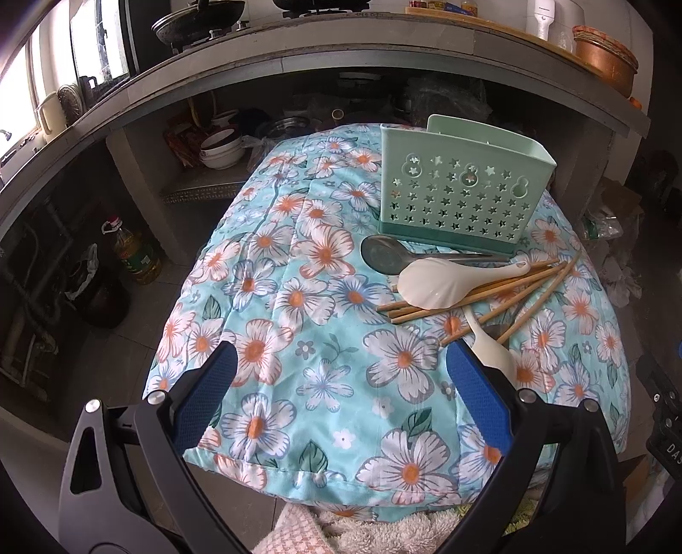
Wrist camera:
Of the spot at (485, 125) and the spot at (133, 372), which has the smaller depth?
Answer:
spot at (485, 125)
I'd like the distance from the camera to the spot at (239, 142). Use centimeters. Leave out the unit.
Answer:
74.6
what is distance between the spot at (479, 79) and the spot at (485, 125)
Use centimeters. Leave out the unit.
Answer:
45.5
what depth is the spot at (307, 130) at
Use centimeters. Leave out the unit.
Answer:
62.1
